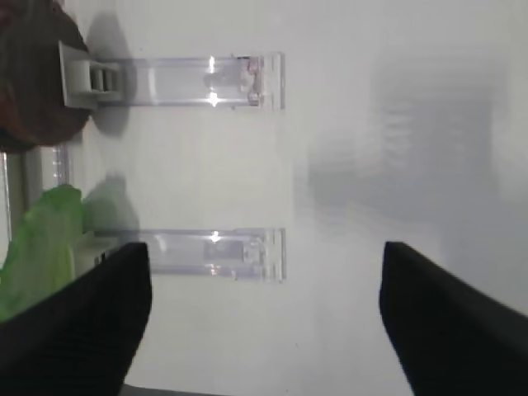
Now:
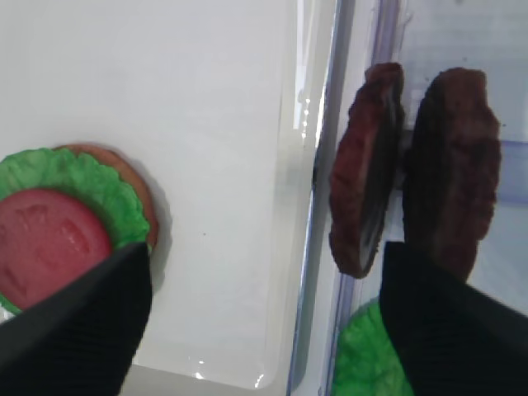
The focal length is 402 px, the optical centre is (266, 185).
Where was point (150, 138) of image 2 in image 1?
out of view
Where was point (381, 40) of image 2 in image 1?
out of view
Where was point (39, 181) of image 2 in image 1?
out of view
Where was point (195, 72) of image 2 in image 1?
out of view
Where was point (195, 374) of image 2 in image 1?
out of view
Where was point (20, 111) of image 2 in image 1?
out of view
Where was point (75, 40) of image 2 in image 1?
out of view
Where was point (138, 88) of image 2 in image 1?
out of view
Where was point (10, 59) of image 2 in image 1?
out of view
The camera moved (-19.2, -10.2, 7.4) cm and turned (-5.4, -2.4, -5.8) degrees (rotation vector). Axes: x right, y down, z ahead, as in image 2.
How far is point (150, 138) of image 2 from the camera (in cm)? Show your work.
Match in image 1: out of view, so can't triangulate
Depth by eye ≈ 24.4 cm
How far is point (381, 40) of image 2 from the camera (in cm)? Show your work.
Match in image 1: out of view, so can't triangulate
Depth by eye ≈ 21.4 cm
